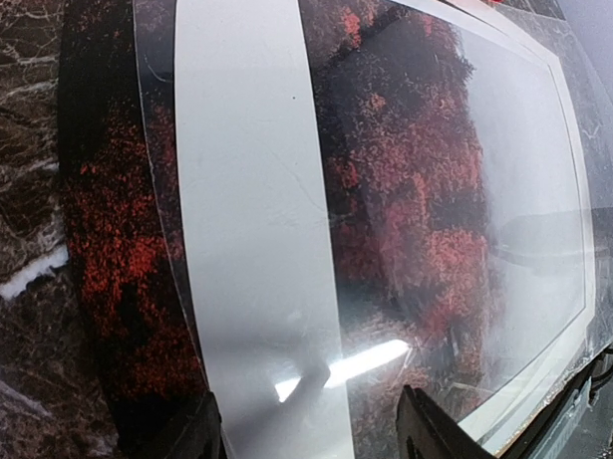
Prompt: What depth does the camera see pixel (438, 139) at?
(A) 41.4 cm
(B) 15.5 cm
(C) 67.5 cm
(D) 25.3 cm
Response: (B)

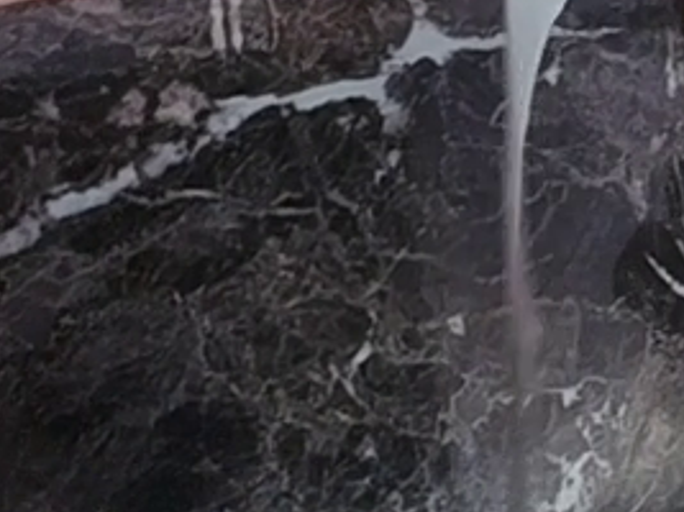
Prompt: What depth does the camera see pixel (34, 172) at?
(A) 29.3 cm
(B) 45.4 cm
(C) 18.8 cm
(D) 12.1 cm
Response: (C)

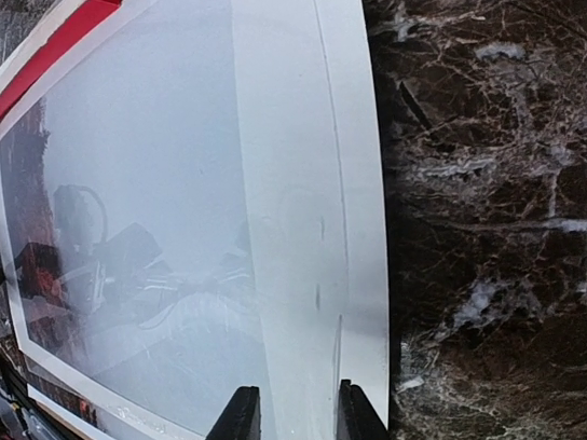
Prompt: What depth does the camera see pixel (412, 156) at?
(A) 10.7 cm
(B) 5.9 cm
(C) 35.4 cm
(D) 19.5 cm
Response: (A)

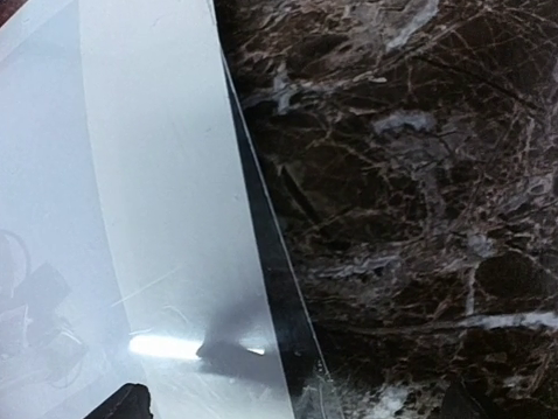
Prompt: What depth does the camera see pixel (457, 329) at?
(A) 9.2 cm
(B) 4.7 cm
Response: (A)

